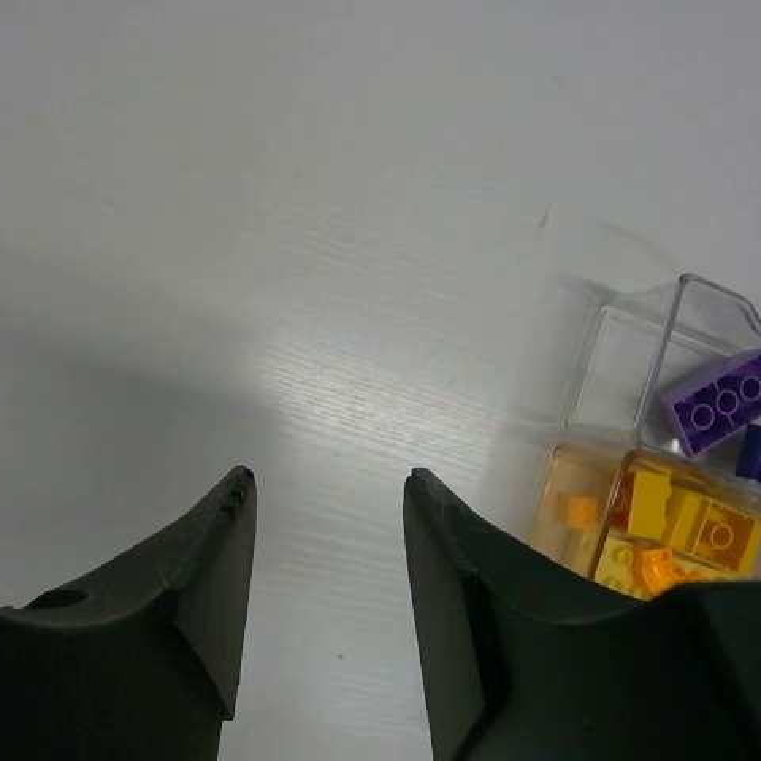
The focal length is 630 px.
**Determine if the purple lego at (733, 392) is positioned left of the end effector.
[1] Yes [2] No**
2

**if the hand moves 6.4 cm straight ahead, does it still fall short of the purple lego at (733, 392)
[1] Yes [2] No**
1

